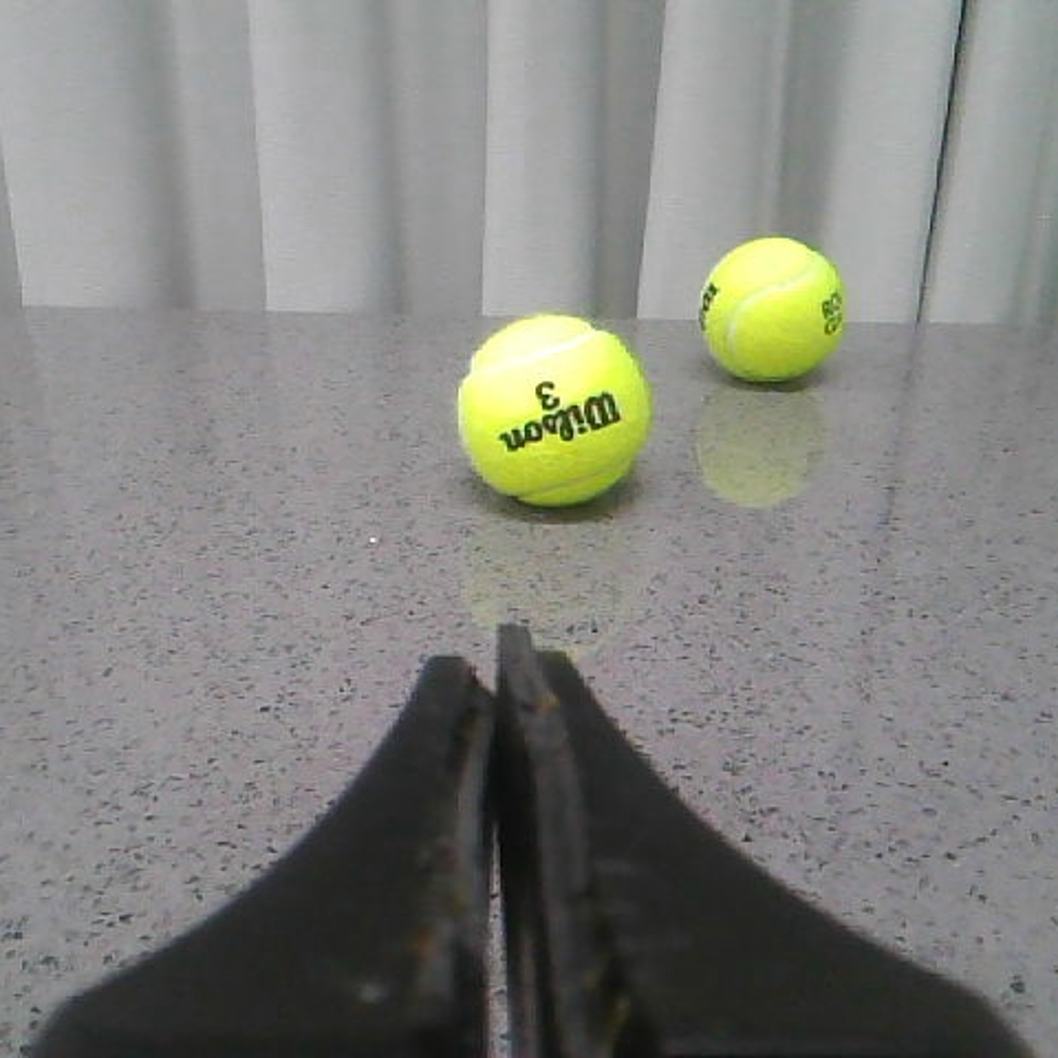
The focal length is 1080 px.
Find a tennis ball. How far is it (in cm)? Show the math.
Location: (552, 411)
Edges: (457, 411), (653, 411)
Apparent size = 653 − 457 = 196 px
Real size ≈ 7.1 cm
Depth = focal length × real size / apparent size = 1080 × 7.1 / 196 = 39.1 cm
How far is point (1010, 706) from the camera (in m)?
0.288
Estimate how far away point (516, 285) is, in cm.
67.0
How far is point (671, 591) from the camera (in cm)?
34.7
